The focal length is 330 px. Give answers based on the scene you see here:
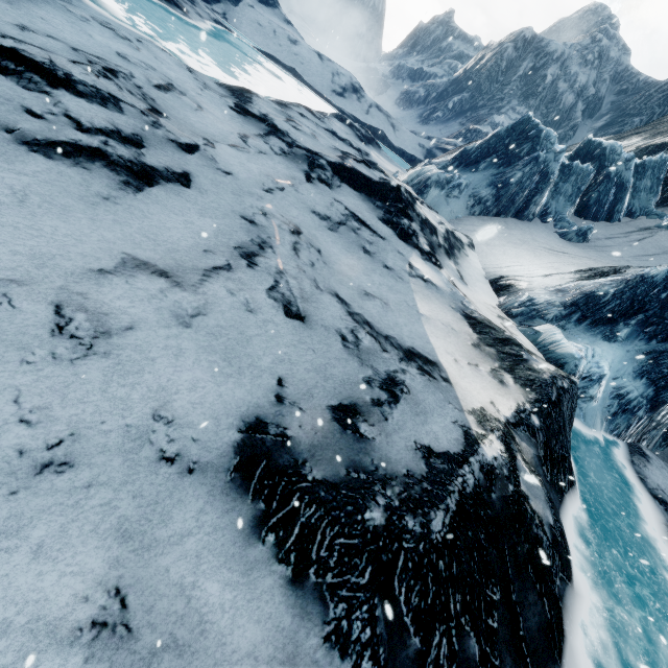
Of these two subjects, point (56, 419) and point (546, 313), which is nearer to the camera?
point (56, 419)

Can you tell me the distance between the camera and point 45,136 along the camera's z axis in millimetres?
5379

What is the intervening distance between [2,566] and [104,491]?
0.72 meters

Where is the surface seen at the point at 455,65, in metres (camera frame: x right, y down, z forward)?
(24.80, -54.82, 68.12)

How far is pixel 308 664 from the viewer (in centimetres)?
294

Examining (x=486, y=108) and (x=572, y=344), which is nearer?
(x=572, y=344)

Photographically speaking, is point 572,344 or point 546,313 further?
point 546,313

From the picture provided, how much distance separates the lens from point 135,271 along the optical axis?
468 cm

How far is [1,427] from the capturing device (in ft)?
9.23

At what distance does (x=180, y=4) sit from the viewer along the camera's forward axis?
883 inches

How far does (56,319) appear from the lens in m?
3.61

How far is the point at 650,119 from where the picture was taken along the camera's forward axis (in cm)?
5200

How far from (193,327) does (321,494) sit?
2709mm

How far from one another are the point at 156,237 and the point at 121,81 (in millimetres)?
5432

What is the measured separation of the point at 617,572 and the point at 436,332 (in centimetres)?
632

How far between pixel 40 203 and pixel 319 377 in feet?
15.2

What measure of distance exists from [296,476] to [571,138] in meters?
71.5

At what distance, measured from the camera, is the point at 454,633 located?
3449mm

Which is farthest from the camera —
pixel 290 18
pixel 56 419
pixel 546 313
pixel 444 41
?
pixel 444 41

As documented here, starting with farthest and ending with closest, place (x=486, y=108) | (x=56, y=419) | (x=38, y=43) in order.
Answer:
(x=486, y=108)
(x=38, y=43)
(x=56, y=419)

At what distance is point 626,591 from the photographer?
6844 millimetres

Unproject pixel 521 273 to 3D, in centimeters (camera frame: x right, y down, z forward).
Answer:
(951, -305, 1695)

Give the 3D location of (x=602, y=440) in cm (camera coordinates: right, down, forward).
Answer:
(905, 360, 1125)
